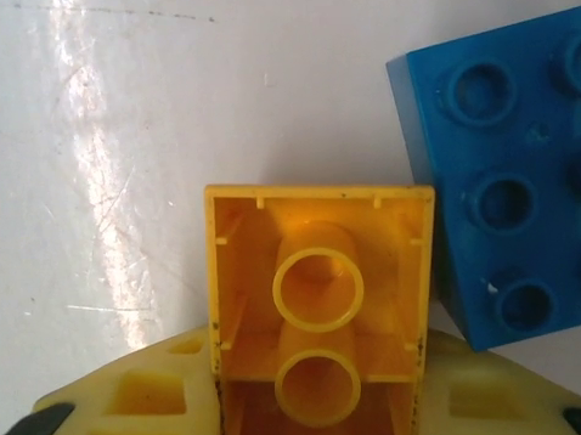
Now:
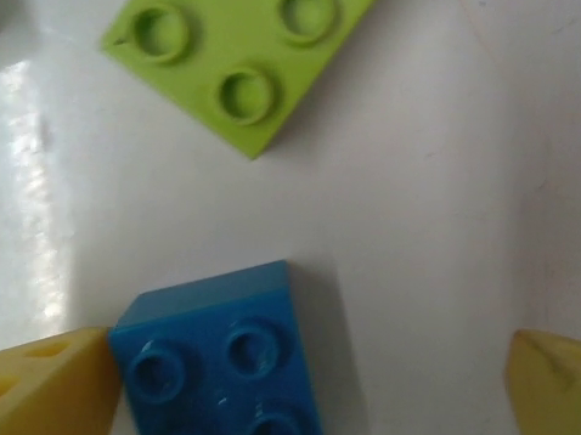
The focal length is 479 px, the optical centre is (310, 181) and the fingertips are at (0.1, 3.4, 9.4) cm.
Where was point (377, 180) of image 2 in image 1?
out of view
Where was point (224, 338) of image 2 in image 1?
[568, 41]
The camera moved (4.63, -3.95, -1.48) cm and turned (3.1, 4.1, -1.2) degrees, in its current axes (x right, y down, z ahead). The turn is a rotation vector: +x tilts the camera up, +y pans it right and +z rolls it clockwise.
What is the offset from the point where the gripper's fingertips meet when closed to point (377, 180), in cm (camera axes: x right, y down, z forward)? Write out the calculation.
In image 1: out of view, so can't triangulate
Estimated depth ≈ 10.0 cm
Right of the camera = (x - centre x) · depth / focal length = (377 - 310) · 10.0 / 479 = 1.4 cm
Down from the camera = (y - centre y) · depth / focal length = (180 - 181) · 10.0 / 479 = 0.0 cm
From the fingertips = (right, down, depth) - fingertips = (1.4, 0.0, 10.0) - (0.1, 3.4, 9.4) = (1.3, -3.4, 0.6) cm
Is that point where the fingertips would close? no
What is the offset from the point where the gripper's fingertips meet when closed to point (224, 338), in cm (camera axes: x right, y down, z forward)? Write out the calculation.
In image 1: (568, 41)
Lens distortion: small
With the camera's turn undone = (568, 41) rotated by (-3.1, -4.1, 1.2) degrees = (525, 78)
Disparity in x = 525 - 224 = 301 px
Pixels from centre = 525 - 310 = 215 px
Depth = (focal length · move right - pixels from centre · move ahead) / disparity = (479 · 4.63 - 215 · (-1.48)) / 301 = (2217.77 - (-318.2)) / 301 = 2535.97 / 301 = 8.4 cm
Right of the camera = (x - centre x) · depth / focal length = (224 - 310) · 8.4 / 479 = -1.5 cm
Down from the camera = (y - centre y) · depth / focal length = (338 - 181) · 8.4 / 479 = 2.8 cm
From the fingertips = (right, down, depth) - fingertips = (-1.5, 2.8, 8.4) - (0.1, 3.4, 9.4) = (-1.6, -0.6, -1.0) cm
Is that point where the fingertips would close? yes
